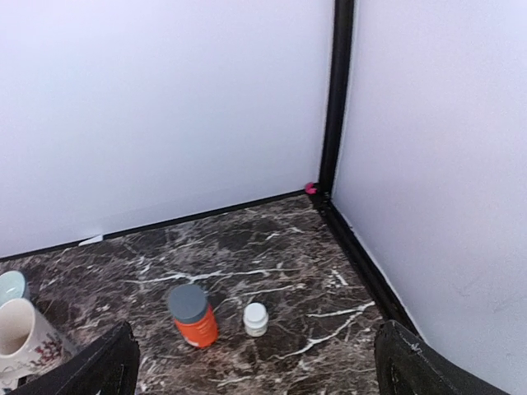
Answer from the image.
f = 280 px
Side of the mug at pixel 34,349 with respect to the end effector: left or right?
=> Left.
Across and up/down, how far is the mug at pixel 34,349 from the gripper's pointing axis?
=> 287 millimeters left, 196 millimeters down.
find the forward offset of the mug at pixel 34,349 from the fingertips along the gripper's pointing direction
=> 77 millimeters.
